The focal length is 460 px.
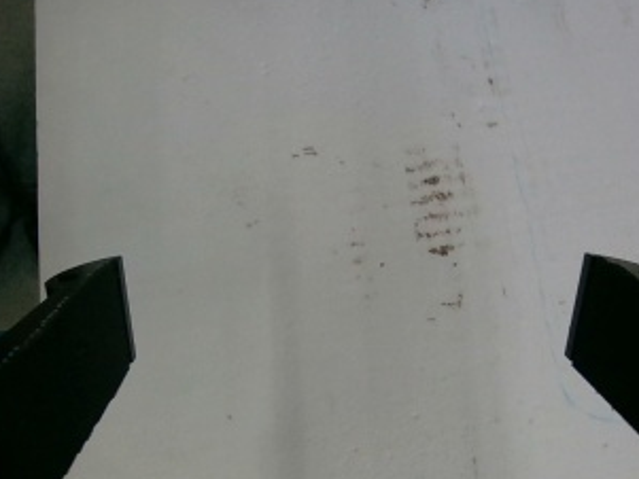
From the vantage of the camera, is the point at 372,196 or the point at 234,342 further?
the point at 372,196

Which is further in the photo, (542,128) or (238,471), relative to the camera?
(542,128)

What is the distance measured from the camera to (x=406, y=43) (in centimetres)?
31.4

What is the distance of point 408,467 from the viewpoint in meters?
0.265

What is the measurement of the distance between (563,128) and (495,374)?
173 mm

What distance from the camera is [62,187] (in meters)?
0.263

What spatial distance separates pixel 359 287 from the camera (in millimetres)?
280

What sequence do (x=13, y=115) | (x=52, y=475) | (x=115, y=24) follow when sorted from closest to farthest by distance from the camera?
1. (x=52, y=475)
2. (x=115, y=24)
3. (x=13, y=115)

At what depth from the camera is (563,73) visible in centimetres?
32.9

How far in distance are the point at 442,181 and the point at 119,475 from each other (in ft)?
0.839

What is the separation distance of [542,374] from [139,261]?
0.252 m

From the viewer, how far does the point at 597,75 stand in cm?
33.3

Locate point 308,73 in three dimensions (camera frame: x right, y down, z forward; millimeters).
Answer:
(-7, -108, 299)

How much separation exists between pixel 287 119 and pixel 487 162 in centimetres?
13.3

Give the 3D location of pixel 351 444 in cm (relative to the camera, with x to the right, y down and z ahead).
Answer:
(1.8, 11.7, 26.3)

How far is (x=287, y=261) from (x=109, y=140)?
130 mm

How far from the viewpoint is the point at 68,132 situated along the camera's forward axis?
269 mm

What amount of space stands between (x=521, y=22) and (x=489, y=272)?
0.181m

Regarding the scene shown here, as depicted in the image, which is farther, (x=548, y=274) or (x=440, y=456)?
(x=548, y=274)

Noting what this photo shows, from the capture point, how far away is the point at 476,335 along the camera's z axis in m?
0.286

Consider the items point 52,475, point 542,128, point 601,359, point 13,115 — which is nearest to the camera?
point 52,475

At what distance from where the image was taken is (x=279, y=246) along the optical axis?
277 mm

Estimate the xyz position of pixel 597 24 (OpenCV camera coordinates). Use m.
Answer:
(0.200, -0.155, 0.341)
